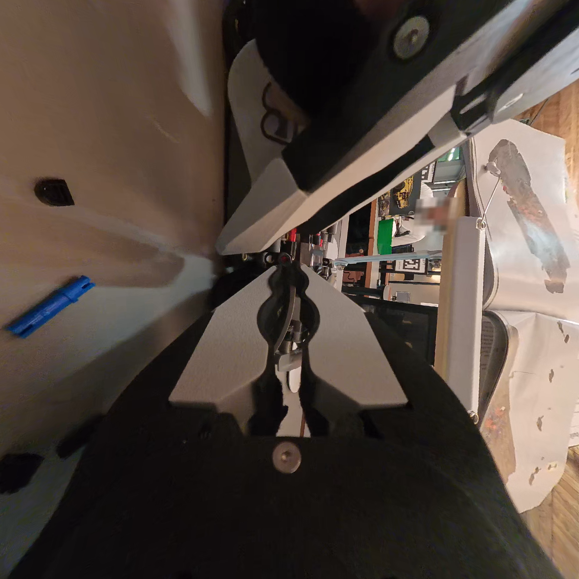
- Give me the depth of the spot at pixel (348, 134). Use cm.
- 5.8 centimetres
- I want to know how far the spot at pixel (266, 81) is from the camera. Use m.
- 0.079 metres
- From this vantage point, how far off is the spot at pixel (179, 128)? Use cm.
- 11.9 centimetres
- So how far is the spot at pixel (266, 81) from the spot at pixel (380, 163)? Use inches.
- 1.8 inches
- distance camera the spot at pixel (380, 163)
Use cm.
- 7.8 centimetres
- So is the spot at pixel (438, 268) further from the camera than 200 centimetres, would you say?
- yes
